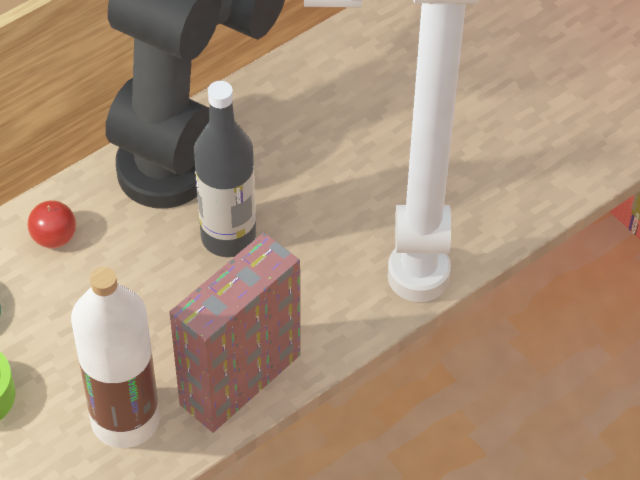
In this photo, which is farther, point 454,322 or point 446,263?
point 454,322

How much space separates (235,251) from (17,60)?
46.5 centimetres

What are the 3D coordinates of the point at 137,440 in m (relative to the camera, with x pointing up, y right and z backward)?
(-0.251, -0.229, -2.252)

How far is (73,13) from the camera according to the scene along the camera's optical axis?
2622mm

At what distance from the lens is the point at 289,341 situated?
2.288m

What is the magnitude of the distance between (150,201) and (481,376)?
869 millimetres

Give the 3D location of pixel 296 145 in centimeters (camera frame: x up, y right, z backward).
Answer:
(13.4, -3.3, -255.1)

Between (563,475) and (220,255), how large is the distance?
863 mm

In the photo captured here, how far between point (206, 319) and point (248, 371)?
153 mm

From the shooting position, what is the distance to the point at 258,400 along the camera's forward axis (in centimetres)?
230.2

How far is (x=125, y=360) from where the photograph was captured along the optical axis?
2101mm

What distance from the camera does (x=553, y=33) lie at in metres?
2.681

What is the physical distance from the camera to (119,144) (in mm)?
2431

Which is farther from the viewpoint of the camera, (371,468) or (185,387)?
(371,468)

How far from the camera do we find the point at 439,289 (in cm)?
238.1

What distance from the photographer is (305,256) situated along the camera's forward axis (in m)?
2.436

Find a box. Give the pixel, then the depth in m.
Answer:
(237, 331), 2.151 m

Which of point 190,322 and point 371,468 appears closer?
point 190,322
